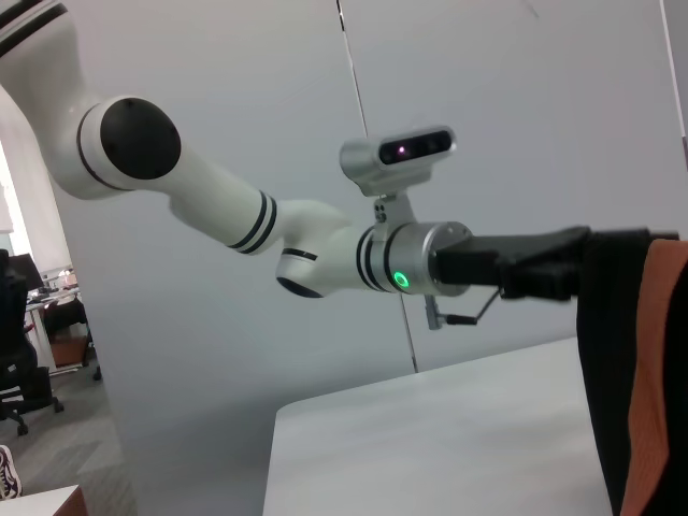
Prompt: Looking at this photo, what's the depth of the spot at (114, 49)?
Response: 78.8 cm

Prompt: Let me know the depth of the spot at (443, 60).
Response: 82.7 cm

Prompt: What's the depth to the spot at (359, 434)?
Response: 66.7 cm

Prompt: How much farther from the viewer is the spot at (446, 338) than the spot at (486, 420)?
Response: 22.7 cm

Prompt: Where along the depth axis is the spot at (218, 330), counting from the camera?
Response: 83.8 cm

Prompt: How far into the scene is the spot at (187, 473), counting from the camera?
Response: 85.0 cm

Prompt: Length of the straight line joining the spot at (359, 434) and the spot at (187, 473)?
Response: 30.3 cm

